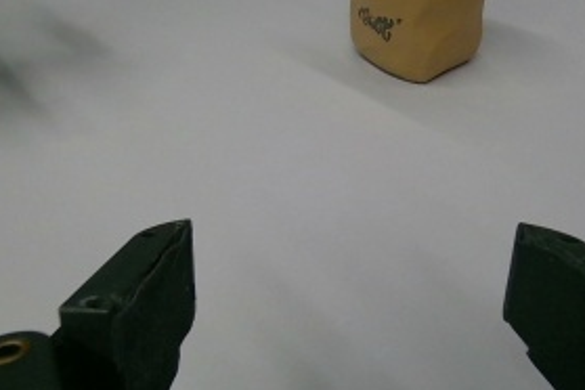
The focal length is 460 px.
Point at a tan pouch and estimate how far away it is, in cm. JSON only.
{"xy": [416, 26], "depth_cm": 25.7}
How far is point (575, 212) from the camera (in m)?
0.20
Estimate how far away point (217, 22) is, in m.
0.38
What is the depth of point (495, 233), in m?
0.20
